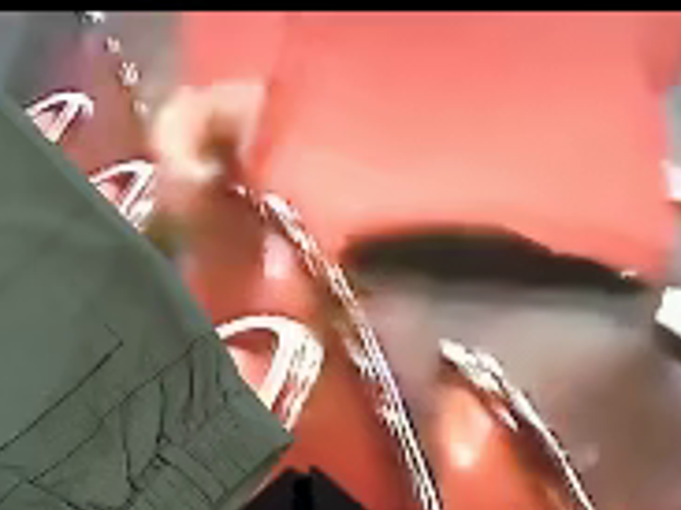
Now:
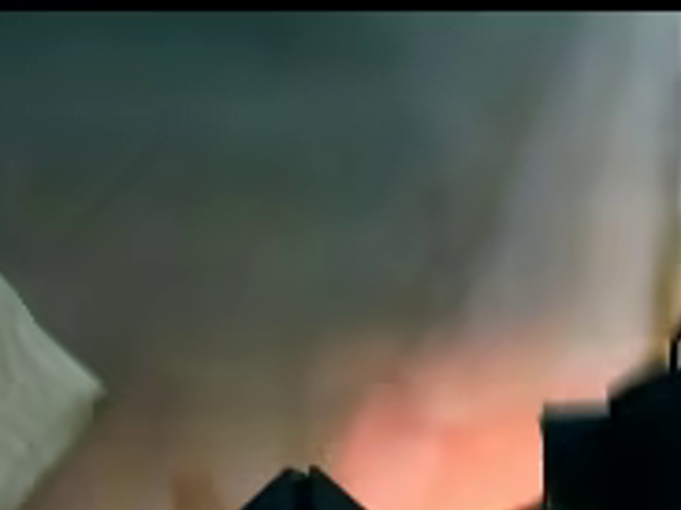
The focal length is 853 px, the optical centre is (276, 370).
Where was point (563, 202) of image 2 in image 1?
out of view
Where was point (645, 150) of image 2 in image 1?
out of view
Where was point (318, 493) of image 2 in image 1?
on the gripper
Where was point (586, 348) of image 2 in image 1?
out of view
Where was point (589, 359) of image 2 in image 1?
out of view
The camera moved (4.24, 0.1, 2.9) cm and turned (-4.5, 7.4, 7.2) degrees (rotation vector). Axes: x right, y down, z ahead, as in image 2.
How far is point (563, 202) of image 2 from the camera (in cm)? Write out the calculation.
Match in image 1: out of view, so can't triangulate
Estimated depth ≈ 54.5 cm
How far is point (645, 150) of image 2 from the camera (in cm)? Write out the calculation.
Match in image 1: out of view, so can't triangulate
Estimated depth ≈ 55.9 cm
